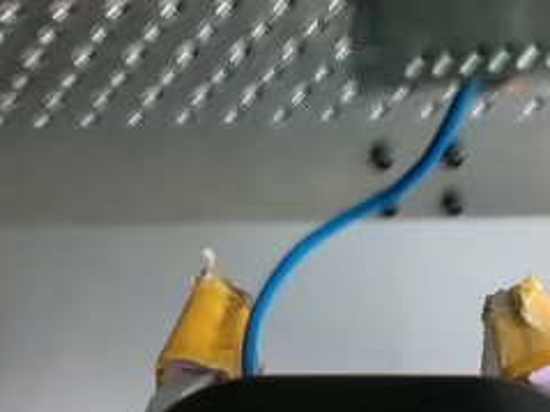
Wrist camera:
(1) Depth of point (x=90, y=364) minus depth of point (x=383, y=40) in mm? A rough figure will do.
Solution: 561 millimetres.
(2) Estimate the camera's range to point (x=136, y=14). (in mm) A rough figure will do.
Solution: 259 millimetres.
(3) What's the range from the camera to point (x=194, y=72) in mm? A rough figure will do.
Solution: 274 millimetres.
(4) In this image, which is closer: point (x=541, y=72) or point (x=56, y=185)?
Solution: Point (x=541, y=72).
(5) How far away does point (x=392, y=51) sit from the point where this was shot in mm? A rough figure will do.
Solution: 254 millimetres.
